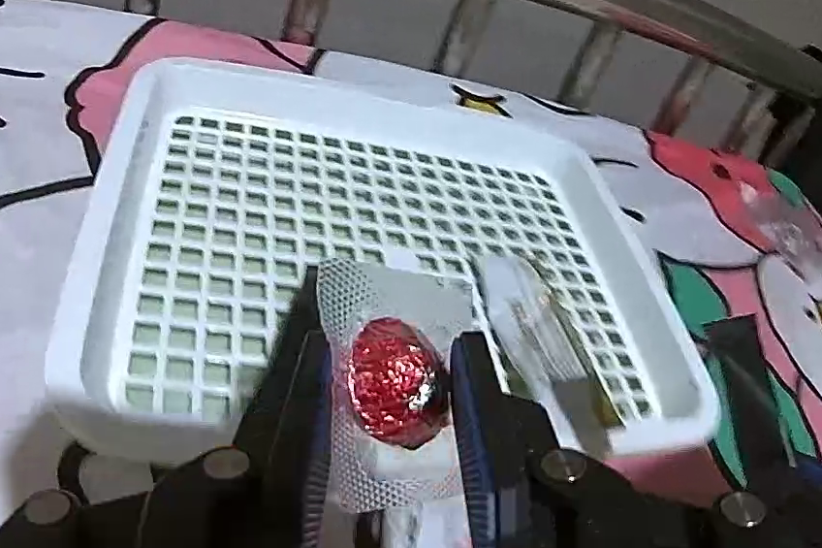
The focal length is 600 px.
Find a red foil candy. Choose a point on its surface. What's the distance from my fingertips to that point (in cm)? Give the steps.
Where the fingertips would meet: at (390, 353), depth: about 13.1 cm
Red foil candy: at (398, 398), depth: about 12.1 cm
Ahead = object depth - fingertip depth = 12.1 - 13.1 = -1.0 cm
Right of the fingertips: about 0.2 cm
Down from the fingertips: about 0.7 cm
Straight-line distance = sqrt(ahead^2 + right^2 + down^2) = sqrt((-1.0)^2 + 0.2^2 + 0.7^2) = 1.2 cm
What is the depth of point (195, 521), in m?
0.065
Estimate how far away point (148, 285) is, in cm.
25.5
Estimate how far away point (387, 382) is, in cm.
12.2
